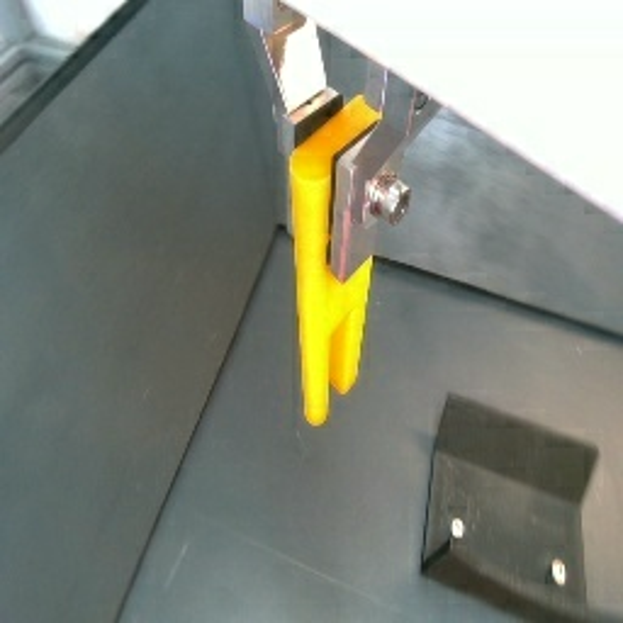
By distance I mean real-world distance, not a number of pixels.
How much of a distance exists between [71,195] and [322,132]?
24.6 centimetres

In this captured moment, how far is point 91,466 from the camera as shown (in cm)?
27.8

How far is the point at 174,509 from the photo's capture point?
31.7 cm

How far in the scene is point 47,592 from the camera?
9.85 inches

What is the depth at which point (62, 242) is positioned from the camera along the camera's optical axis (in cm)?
28.3

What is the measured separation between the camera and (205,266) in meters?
0.370

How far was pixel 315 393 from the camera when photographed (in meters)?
0.215

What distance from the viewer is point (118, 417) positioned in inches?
11.62

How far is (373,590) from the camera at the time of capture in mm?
291

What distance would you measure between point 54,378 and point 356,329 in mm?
217

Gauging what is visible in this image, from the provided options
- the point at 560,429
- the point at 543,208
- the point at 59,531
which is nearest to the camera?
the point at 59,531

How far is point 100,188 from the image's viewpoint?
308 mm

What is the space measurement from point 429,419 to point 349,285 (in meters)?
0.219

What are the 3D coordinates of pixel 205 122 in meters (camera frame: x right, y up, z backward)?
(-0.102, 0.148, -0.392)

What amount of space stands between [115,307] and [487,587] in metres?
0.315

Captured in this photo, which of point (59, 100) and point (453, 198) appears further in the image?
point (453, 198)

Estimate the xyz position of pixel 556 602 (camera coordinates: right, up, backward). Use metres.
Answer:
(0.158, -0.135, -0.236)

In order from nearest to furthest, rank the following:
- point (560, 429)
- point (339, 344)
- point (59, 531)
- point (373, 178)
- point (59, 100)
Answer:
1. point (373, 178)
2. point (339, 344)
3. point (59, 531)
4. point (59, 100)
5. point (560, 429)

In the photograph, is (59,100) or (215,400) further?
(215,400)

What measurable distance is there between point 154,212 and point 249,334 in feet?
0.413

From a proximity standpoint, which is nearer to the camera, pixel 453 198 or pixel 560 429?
pixel 560 429

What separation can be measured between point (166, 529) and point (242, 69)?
37.0cm

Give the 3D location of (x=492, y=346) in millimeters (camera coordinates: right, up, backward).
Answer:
(191, -25, -385)
